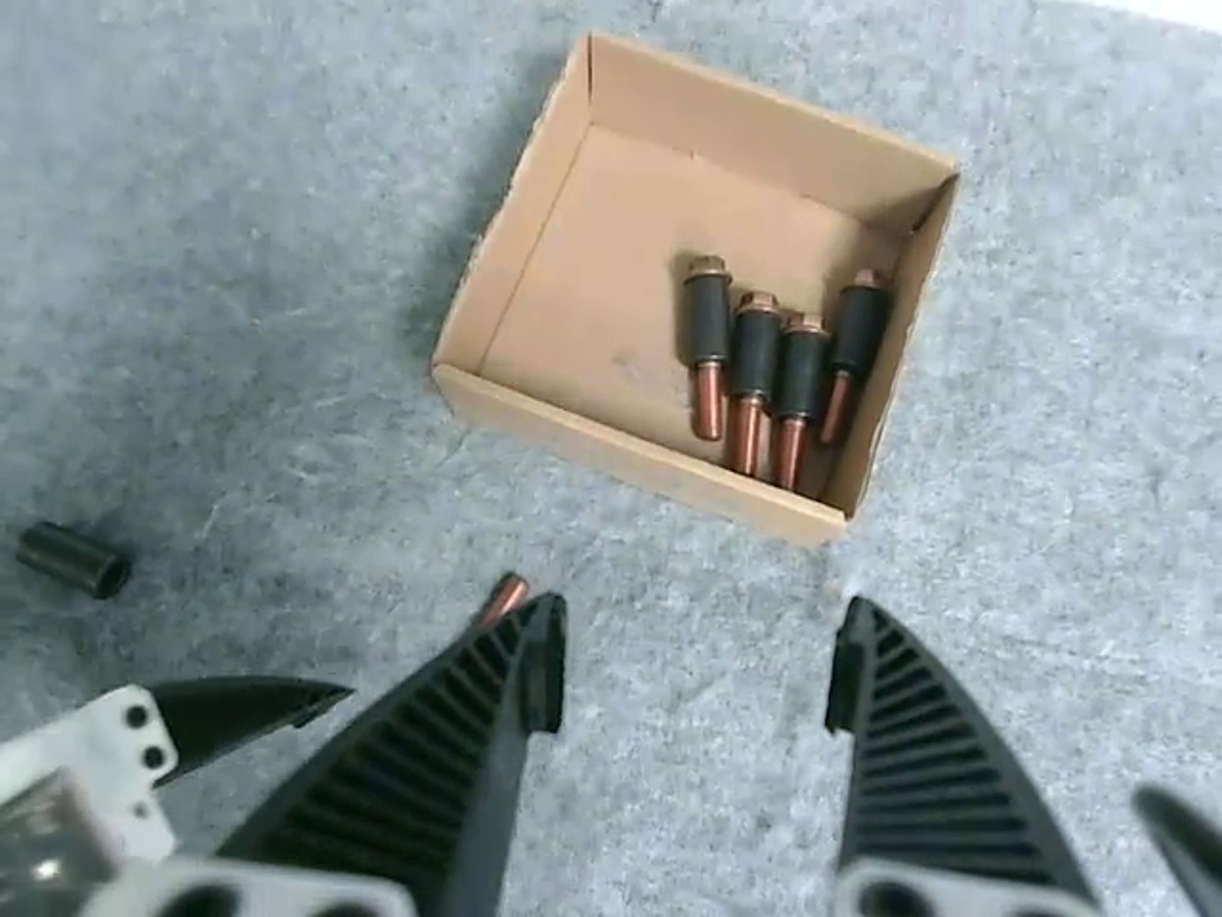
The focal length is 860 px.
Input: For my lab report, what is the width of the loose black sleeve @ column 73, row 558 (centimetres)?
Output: approx. 1.9 centimetres
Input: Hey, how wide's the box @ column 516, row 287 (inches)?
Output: approx. 6.2 inches
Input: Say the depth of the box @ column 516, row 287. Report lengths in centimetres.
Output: approx. 35.8 centimetres
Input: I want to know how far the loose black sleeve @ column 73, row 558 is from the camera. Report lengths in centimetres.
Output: approx. 31.3 centimetres
